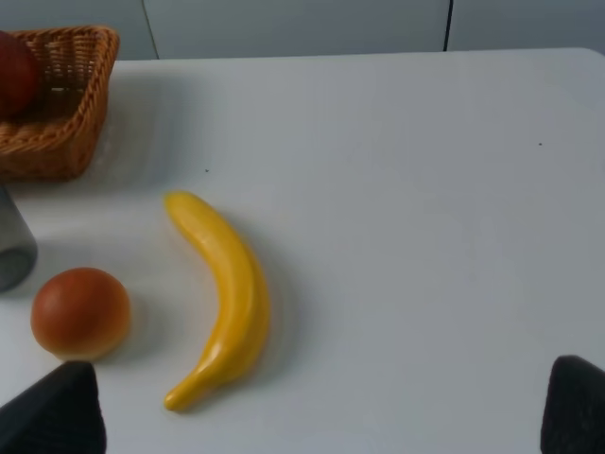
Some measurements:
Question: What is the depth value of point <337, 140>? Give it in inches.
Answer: The depth is 22.4 in.

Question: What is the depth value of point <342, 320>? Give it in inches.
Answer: The depth is 17.2 in.

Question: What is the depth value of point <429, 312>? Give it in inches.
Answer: The depth is 17.3 in.

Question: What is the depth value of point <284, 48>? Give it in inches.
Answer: The depth is 32.2 in.

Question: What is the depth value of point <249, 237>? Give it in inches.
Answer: The depth is 19.4 in.

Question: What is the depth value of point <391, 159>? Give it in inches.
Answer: The depth is 21.6 in.

